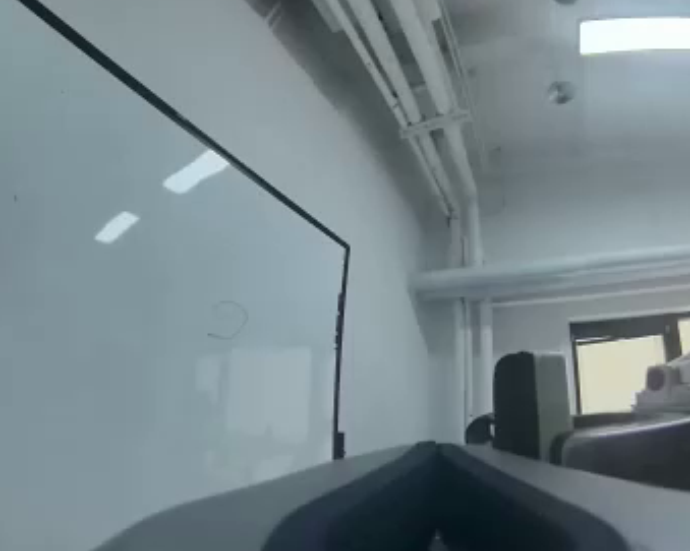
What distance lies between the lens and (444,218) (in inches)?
110.16

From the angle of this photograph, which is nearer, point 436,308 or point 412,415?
point 412,415

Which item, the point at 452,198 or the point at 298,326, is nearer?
the point at 298,326

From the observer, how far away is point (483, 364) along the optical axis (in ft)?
6.66

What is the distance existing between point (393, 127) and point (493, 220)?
3.814 feet

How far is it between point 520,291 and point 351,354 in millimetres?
1301

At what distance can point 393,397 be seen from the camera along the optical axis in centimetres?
180.9

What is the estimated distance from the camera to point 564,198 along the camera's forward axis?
7.178 ft

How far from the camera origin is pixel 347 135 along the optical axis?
5.647 feet

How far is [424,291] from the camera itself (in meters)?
2.23

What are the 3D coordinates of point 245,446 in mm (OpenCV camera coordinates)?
(-217, 338, 588)

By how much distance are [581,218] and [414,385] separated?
1.97m

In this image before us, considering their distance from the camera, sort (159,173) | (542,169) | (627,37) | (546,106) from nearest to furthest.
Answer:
(159,173), (627,37), (546,106), (542,169)

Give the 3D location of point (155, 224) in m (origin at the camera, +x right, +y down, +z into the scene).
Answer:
(-0.329, -0.088, 0.523)

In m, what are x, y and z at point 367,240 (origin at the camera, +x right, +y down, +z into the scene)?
(0.126, -0.202, 1.800)

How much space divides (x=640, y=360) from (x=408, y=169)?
2650mm

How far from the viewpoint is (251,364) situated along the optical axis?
0.65m

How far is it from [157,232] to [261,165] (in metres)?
0.71

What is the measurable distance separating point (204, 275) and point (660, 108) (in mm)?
3222

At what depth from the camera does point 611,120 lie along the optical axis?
181.9 cm

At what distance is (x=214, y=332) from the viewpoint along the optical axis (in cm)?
59.3

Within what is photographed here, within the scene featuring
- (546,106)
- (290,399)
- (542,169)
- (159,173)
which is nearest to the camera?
(159,173)

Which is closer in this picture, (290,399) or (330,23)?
(290,399)
